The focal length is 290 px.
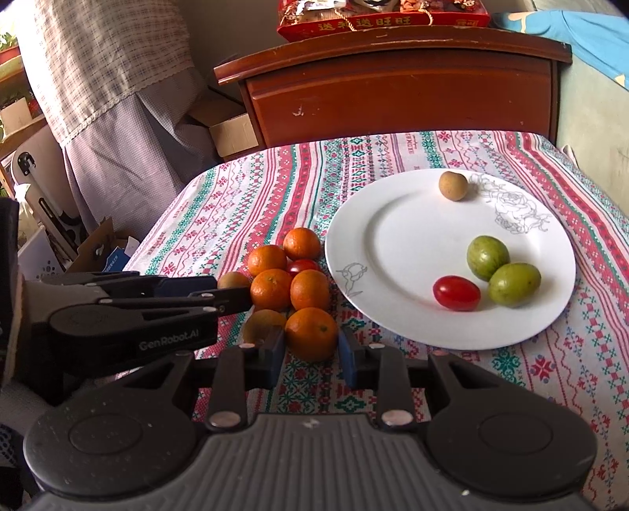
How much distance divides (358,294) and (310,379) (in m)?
0.062

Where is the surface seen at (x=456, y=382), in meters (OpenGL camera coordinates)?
(0.039, -0.032, -0.068)

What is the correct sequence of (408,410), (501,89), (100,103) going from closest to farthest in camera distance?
(408,410), (501,89), (100,103)

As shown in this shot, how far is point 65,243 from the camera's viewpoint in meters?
0.578

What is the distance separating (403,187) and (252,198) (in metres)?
0.180

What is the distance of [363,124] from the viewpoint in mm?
352

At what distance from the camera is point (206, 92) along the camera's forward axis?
0.593 metres

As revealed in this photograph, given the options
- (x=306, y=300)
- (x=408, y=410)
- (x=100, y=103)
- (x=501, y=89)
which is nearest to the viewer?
(x=408, y=410)

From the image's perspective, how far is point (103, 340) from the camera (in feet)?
0.299

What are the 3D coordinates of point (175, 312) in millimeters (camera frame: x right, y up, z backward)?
(-66, -23, -131)

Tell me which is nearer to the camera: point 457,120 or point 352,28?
point 457,120

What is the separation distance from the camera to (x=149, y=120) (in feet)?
1.449

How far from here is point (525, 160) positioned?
27.4cm

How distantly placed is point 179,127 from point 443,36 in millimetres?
472

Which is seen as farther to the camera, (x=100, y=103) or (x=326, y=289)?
(x=100, y=103)

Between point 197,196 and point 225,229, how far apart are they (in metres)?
0.117

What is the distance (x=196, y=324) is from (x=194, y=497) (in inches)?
4.15

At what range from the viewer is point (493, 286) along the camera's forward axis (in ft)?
0.497

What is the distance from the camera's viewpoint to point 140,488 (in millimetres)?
32

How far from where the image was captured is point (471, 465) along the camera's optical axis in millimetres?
39

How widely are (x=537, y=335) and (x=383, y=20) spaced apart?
0.543 m

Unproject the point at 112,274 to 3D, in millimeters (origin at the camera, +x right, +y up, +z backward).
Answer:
(-149, -7, -183)
